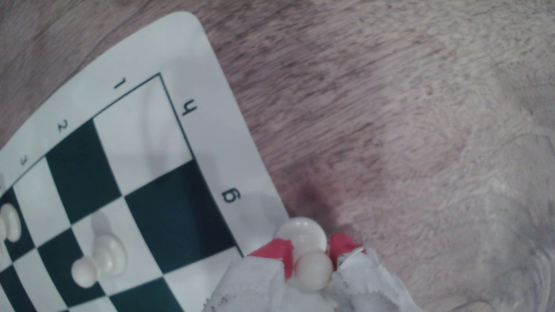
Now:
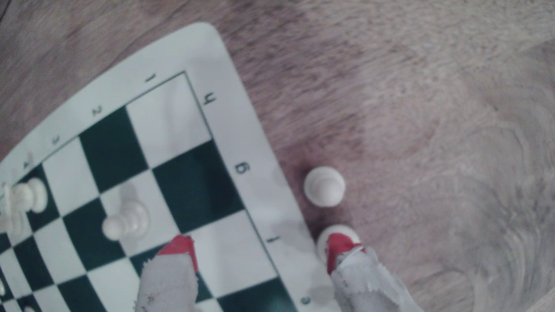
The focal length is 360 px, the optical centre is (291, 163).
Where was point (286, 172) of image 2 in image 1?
[285, 199]
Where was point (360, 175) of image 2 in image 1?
[378, 199]
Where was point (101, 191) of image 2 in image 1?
[72, 222]
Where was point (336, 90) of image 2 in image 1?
[347, 93]
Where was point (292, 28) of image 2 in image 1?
[292, 14]
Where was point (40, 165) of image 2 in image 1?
[11, 189]
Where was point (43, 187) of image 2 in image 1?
[16, 214]
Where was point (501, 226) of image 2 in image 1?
[531, 248]
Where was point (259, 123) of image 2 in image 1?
[251, 137]
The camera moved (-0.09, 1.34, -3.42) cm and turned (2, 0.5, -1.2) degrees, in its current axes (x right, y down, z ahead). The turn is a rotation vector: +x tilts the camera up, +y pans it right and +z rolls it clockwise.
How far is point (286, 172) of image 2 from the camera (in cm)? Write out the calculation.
In image 1: (285, 199)
Lens distortion: small
Corrected for the turn = (285, 199) rotated by (-2, -0.5, 1.2) degrees = (281, 212)
Disparity in y = 212 - 172 = 40 px
Pixels from centre = 212 - 163 = 49 px
Depth = (focal length × move down - pixels from centre × move ahead) / disparity = (360 × 1.34 - 49 × (-3.42)) / 40 = (482.4 - (-167.58)) / 40 = 649.98 / 40 = 16.2 cm
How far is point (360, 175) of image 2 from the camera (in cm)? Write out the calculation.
In image 1: (378, 199)
Lens distortion: small
Corrected for the turn = (378, 199) rotated by (-2, -0.5, 1.2) degrees = (374, 213)
Disparity in y = 213 - 175 = 38 px
Pixels from centre = 213 - 163 = 50 px
Depth = (focal length × move down - pixels from centre × move ahead) / disparity = (360 × 1.34 - 50 × (-3.42)) / 38 = (482.4 - (-171)) / 38 = 653.4 / 38 = 17.2 cm
